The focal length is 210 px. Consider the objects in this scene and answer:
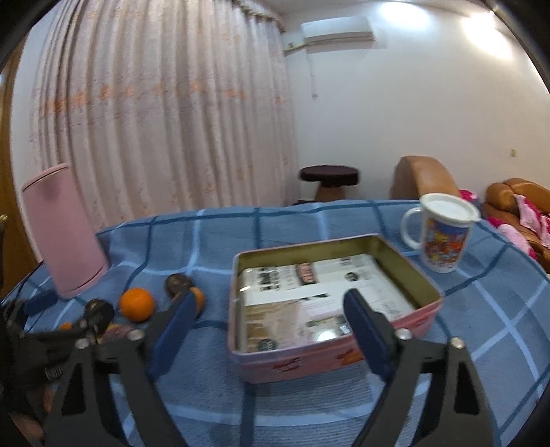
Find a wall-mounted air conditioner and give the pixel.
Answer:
[337, 32]

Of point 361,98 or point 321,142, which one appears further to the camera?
point 321,142

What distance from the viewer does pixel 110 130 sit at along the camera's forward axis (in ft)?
2.425

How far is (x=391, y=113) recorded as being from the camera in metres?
1.725

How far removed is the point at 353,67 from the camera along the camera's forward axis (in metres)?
1.656

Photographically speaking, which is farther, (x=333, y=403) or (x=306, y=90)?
(x=306, y=90)

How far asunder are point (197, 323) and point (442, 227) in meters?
0.331

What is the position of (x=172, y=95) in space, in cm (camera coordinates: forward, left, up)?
(100.7, 60.6, 88.1)

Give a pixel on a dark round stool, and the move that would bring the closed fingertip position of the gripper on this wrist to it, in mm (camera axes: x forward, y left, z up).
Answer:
(329,176), offset (1747, -574, 588)

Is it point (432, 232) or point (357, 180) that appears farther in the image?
point (357, 180)

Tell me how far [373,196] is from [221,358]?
2.557m

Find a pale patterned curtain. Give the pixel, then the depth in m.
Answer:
[165, 113], 1.030 m

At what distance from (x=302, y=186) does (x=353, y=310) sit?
8.799 feet

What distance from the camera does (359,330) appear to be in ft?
0.278

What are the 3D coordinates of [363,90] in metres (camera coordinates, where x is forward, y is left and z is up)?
(1.755, -1.060, 1.605)

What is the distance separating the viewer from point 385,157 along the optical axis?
200.3 centimetres

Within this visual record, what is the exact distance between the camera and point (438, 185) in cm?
87.6

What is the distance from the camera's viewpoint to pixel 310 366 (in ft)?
0.475

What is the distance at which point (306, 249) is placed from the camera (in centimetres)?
27.6

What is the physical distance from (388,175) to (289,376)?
8.212ft

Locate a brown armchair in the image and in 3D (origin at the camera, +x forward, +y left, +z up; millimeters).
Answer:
(424, 180), at (934, -896, 314)
